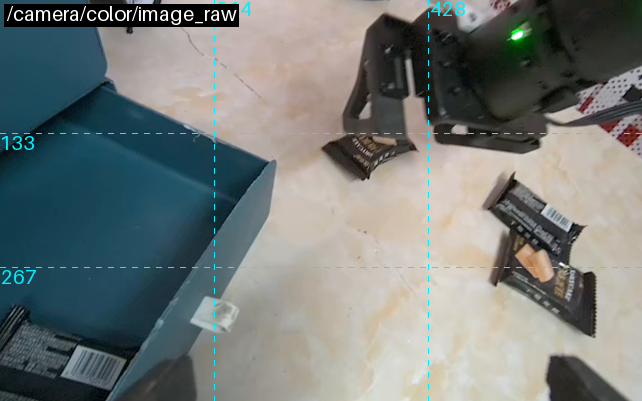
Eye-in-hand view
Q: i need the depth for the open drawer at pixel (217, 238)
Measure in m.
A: 0.224 m.
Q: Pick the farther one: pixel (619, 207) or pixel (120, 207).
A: Pixel (619, 207).
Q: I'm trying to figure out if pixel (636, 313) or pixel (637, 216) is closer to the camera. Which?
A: Pixel (636, 313).
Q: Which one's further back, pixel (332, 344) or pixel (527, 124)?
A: Pixel (332, 344).
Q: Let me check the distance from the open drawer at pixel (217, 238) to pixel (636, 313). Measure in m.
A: 0.351 m.
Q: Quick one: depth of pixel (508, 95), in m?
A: 0.193 m.
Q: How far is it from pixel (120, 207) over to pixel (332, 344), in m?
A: 0.179 m.
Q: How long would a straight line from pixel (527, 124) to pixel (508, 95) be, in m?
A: 0.046 m.
